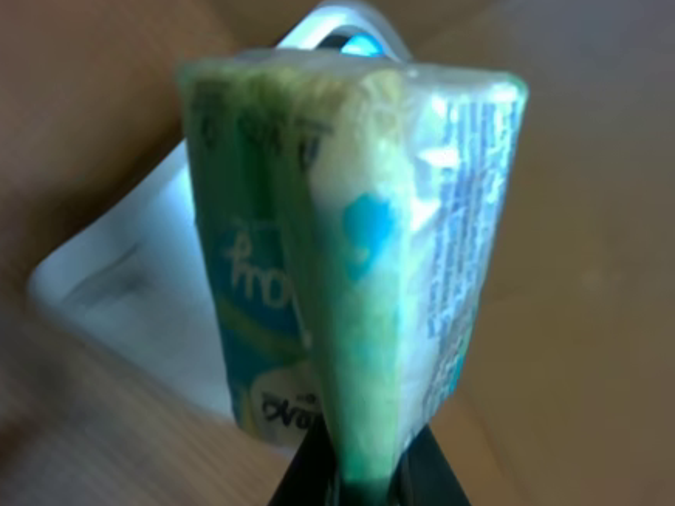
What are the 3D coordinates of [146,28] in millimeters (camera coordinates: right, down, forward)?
(-78, -93, 214)

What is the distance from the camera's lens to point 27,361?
0.502 ft

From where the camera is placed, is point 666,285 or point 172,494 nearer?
point 172,494

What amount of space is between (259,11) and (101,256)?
16.3 cm

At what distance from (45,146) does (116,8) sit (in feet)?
0.23

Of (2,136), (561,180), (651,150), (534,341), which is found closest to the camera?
(2,136)

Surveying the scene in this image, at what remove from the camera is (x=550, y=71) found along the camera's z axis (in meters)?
0.21

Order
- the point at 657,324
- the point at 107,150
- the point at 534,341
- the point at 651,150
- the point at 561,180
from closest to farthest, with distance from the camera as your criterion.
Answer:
the point at 107,150 < the point at 651,150 < the point at 561,180 < the point at 657,324 < the point at 534,341

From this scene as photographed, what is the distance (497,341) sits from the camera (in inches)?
12.36

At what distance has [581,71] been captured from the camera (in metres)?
0.20

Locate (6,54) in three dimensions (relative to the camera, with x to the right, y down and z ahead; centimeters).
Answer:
(-10.7, -6.4, 17.1)

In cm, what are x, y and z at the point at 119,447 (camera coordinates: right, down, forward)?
(-6.9, 6.3, 16.5)

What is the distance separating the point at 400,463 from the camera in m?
0.07

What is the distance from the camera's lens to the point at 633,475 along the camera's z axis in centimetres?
33.4

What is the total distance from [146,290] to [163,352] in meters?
0.03

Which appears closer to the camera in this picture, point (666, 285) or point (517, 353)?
point (666, 285)

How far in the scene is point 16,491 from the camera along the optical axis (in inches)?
5.64

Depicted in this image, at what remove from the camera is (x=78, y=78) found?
0.19m

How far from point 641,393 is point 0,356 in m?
0.32

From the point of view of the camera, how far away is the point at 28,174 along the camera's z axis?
167 mm

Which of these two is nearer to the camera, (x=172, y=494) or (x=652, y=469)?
(x=172, y=494)

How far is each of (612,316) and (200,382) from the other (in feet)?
0.72

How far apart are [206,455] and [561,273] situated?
19.7 cm
